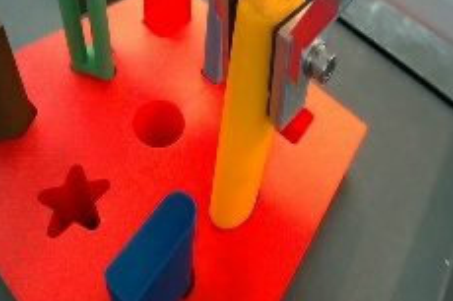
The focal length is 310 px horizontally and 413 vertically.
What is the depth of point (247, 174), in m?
0.161
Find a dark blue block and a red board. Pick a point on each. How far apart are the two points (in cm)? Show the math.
Dark blue block: at (152, 272), depth ≈ 11.2 cm
Red board: at (243, 274), depth ≈ 17.1 cm
Gap in the image plane ≈ 3.8 cm
Depth gap = 17.1 − 11.2 = 5.9 cm
Straight-line distance = √(gap in the image plane² + depth gap²) = √(3.8² + 5.9²) = 7.0 cm
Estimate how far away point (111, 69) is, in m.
0.227
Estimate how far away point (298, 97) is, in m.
0.132
